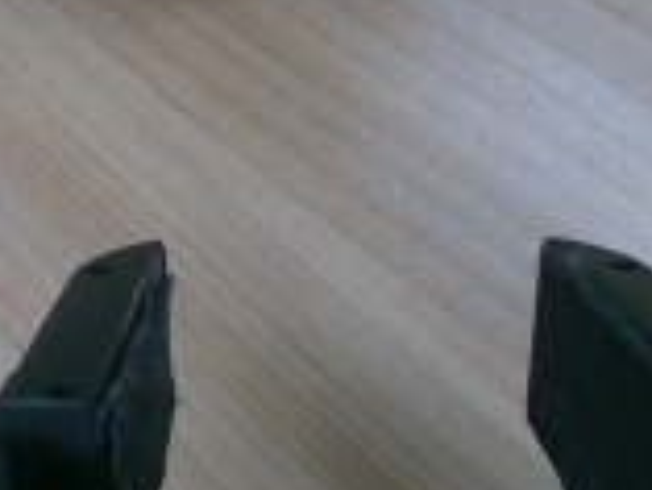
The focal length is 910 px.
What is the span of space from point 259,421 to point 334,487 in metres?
0.02

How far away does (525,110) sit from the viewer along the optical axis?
6.23 inches

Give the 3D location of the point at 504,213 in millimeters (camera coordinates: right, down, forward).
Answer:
(30, -5, 155)

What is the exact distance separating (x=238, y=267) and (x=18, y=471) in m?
0.08

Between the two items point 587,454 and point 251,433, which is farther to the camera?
point 251,433

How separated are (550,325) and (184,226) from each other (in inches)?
2.92

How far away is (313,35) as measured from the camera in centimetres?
16.0

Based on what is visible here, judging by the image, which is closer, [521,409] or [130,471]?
[130,471]

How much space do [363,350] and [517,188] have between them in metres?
0.04

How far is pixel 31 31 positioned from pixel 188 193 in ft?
0.14

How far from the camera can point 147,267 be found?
0.10 metres

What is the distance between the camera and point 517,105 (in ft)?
0.52

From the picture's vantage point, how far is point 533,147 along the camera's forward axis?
0.16 metres

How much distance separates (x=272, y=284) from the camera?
15.1 cm

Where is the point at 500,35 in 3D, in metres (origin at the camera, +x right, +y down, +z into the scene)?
(0.030, -0.037, 0.161)

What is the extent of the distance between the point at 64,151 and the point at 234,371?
0.05m

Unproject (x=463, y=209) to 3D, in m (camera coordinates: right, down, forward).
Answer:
(0.023, -0.006, 0.154)

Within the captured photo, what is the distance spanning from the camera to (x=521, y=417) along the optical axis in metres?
0.15

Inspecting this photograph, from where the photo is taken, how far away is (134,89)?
0.16 meters

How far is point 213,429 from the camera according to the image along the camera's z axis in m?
0.15
